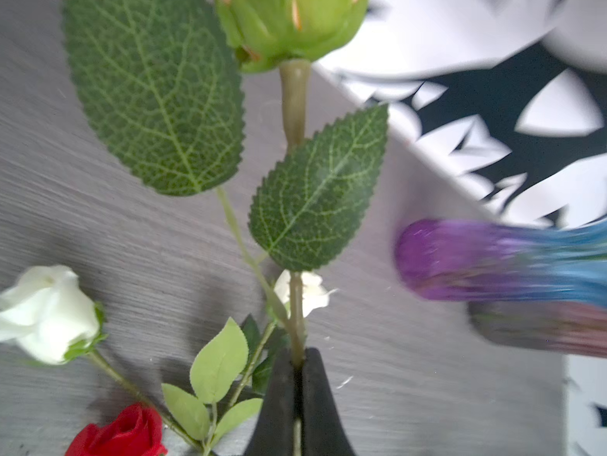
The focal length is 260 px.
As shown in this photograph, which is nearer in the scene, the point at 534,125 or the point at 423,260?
the point at 423,260

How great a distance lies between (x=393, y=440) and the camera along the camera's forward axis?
0.356 metres

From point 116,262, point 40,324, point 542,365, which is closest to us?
point 40,324

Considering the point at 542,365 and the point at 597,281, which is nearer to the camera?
the point at 597,281

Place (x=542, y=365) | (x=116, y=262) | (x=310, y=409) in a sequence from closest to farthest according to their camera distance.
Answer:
(x=310, y=409) < (x=116, y=262) < (x=542, y=365)

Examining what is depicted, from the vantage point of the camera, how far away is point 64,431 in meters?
0.187

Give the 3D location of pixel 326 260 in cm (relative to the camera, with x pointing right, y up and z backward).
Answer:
(0.7, -0.9, -8.1)

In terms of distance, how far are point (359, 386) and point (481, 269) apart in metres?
0.193

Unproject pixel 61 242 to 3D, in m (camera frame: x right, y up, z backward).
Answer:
(-0.184, -0.010, -0.191)

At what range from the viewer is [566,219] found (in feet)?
1.823

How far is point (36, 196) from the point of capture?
0.185 metres

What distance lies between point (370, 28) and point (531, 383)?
709 mm

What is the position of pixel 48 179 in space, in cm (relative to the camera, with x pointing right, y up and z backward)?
(-19.4, 3.4, -18.9)

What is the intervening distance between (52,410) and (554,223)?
831mm

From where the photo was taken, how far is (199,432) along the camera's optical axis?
226 millimetres

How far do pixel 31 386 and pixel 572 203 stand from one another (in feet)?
2.581

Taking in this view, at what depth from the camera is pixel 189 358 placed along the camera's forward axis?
0.233 m

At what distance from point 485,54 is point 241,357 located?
0.408 metres

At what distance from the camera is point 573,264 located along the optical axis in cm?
23.1

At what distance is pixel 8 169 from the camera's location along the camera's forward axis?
0.584 ft

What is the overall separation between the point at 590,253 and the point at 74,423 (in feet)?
1.379

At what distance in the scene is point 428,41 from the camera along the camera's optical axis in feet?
1.011

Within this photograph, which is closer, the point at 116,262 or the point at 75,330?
the point at 75,330
